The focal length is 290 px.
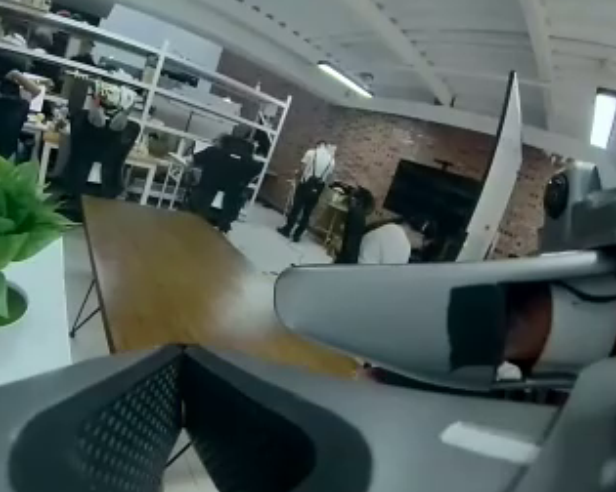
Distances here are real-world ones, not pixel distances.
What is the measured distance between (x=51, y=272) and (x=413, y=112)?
5203 mm

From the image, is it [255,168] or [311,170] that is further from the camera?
[311,170]

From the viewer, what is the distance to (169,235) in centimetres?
97.3

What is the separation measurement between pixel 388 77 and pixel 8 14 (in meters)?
5.011

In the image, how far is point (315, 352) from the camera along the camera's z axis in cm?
77.3

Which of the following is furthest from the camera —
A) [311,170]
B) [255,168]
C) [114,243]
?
[311,170]

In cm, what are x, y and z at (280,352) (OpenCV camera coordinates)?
(-5.3, 24.8, 69.4)

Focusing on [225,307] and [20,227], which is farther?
[225,307]

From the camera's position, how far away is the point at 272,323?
2.624ft

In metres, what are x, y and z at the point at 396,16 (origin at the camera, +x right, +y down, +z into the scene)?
(1.079, -2.223, 2.647)

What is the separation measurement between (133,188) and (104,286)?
265.2cm

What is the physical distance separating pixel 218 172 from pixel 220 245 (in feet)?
4.496

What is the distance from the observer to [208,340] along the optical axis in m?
0.595

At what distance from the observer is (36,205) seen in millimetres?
222

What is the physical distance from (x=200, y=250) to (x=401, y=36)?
3336 millimetres

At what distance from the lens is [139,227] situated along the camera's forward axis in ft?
2.970

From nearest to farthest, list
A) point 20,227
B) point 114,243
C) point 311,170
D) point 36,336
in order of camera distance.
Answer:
1. point 20,227
2. point 36,336
3. point 114,243
4. point 311,170

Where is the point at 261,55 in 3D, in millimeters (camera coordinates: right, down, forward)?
(-484, -2675, 3685)

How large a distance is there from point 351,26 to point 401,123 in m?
1.957

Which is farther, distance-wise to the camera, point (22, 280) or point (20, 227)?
point (22, 280)

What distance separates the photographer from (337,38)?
11.379 ft

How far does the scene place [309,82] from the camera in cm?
448.9

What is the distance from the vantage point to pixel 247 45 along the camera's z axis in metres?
3.464
